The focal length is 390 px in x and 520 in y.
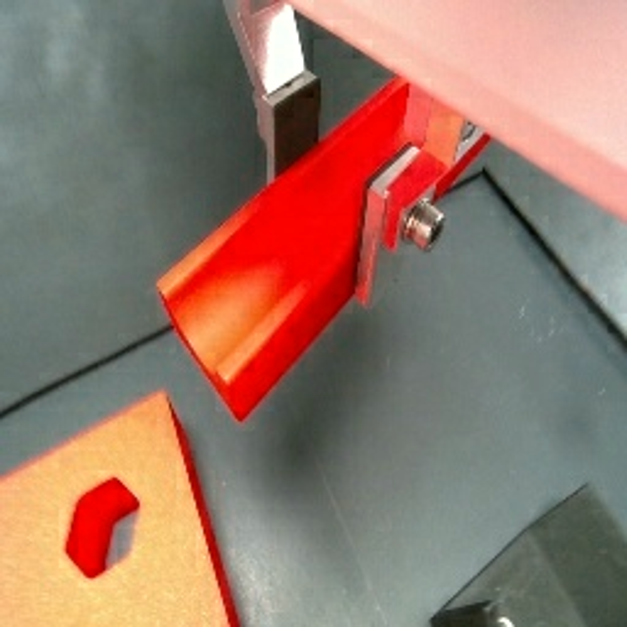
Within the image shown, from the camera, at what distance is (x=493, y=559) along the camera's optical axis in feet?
0.764

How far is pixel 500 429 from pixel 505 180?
0.187 metres

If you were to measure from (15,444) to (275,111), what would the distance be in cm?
25.1

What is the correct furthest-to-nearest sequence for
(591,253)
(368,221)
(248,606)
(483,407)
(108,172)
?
(591,253)
(483,407)
(108,172)
(248,606)
(368,221)

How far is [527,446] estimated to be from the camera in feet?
0.872

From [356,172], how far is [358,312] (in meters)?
0.173

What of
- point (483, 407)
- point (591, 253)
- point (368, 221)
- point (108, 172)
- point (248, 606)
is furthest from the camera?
point (591, 253)

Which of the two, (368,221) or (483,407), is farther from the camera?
(483,407)

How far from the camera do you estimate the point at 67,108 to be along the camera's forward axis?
24.2 centimetres

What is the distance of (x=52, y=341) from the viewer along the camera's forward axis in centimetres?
26.2

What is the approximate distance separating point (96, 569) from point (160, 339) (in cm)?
12.3

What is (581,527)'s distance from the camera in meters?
0.219

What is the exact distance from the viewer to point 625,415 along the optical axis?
0.915 ft

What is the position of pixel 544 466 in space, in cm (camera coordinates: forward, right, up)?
(26.0, 16.4, -7.7)

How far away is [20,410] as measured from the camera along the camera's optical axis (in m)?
0.263

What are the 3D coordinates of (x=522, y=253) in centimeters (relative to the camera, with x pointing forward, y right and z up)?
(34.0, 19.3, 4.2)

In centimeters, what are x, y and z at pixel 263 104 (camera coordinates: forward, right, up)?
(12.5, -1.4, 5.2)

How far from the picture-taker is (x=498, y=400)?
0.917 ft

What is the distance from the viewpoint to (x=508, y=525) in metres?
0.244

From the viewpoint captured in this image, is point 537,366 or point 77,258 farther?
point 537,366

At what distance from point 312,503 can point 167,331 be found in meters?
0.144

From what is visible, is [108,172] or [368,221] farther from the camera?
[108,172]

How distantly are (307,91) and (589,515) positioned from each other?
0.764 ft
